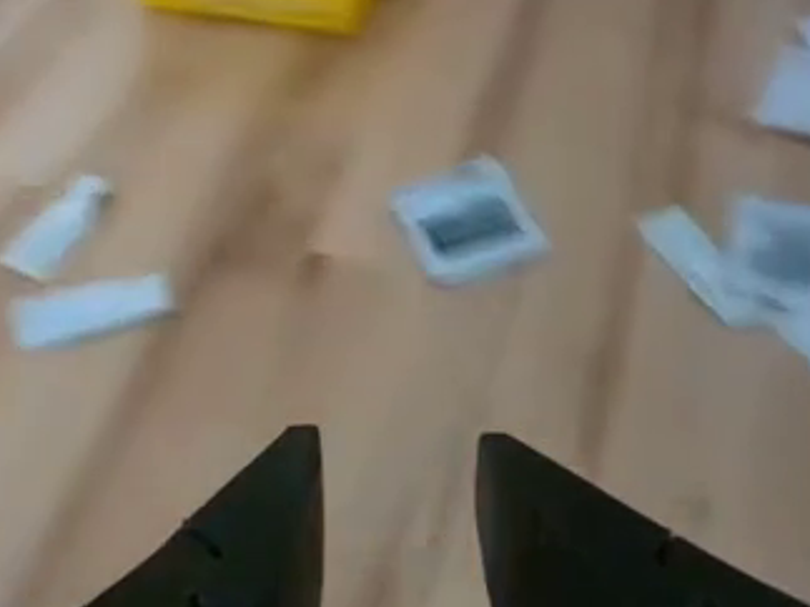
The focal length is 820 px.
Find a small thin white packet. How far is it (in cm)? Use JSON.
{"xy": [472, 232], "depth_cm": 33.7}
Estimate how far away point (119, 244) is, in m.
0.351
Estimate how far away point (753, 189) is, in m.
0.338
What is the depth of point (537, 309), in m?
0.314
